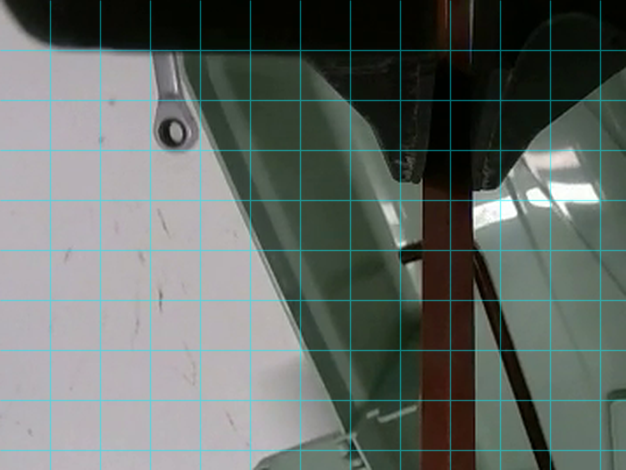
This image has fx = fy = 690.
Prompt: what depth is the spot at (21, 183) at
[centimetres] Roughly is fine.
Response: roughly 42 cm

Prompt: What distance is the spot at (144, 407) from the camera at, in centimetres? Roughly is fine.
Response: roughly 42 cm

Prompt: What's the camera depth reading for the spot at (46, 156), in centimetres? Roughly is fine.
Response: roughly 41 cm

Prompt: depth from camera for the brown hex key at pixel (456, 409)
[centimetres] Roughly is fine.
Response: roughly 12 cm

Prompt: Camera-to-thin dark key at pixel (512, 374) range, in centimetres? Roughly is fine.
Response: roughly 34 cm

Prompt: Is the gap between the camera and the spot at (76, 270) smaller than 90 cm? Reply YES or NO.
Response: YES

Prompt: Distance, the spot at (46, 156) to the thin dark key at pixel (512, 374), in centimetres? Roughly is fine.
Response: roughly 28 cm

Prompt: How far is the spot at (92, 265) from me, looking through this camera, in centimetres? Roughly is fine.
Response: roughly 41 cm

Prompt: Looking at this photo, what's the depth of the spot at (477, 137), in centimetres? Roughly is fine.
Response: roughly 11 cm

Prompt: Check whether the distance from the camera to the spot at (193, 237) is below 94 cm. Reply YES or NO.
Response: YES

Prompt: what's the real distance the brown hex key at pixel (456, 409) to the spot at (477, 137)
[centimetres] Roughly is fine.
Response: roughly 5 cm

